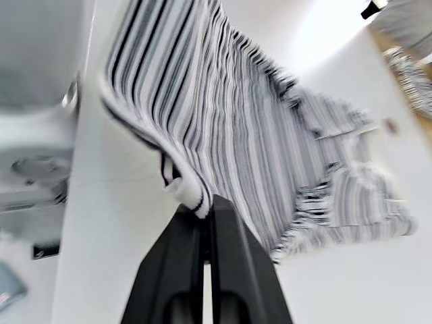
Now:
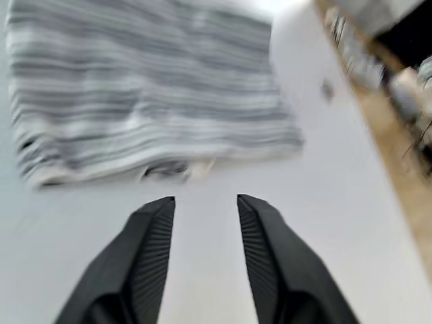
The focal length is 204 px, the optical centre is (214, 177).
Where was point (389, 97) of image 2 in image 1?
out of view
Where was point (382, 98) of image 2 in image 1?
out of view
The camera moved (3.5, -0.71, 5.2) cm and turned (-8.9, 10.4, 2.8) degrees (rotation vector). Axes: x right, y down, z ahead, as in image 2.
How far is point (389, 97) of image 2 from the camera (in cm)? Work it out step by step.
In image 1: out of view, so can't triangulate
Estimated depth ≈ 57.5 cm
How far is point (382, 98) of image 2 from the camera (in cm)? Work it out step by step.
In image 1: out of view, so can't triangulate
Estimated depth ≈ 54.4 cm
